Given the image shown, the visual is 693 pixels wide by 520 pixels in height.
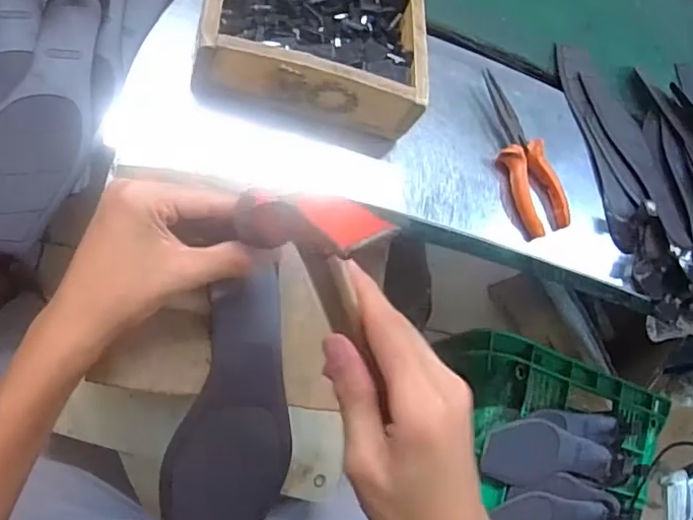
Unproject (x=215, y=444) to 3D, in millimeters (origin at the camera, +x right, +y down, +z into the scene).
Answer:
(-81, 119, 382)

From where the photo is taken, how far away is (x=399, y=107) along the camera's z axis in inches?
18.94

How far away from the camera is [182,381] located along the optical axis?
1.261 feet

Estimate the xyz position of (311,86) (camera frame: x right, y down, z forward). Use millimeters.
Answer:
(-21, -130, 462)

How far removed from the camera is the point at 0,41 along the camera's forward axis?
404mm

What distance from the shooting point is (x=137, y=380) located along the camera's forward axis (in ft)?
1.23

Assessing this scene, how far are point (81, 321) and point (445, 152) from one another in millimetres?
358

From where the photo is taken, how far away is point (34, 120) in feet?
1.30

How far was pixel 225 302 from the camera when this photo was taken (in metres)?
0.39

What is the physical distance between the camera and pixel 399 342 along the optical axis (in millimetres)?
284

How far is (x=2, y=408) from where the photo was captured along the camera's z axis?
0.30 meters

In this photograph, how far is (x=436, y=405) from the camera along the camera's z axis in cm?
27.1

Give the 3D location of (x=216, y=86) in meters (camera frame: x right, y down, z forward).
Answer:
(-0.095, -0.136, 0.469)
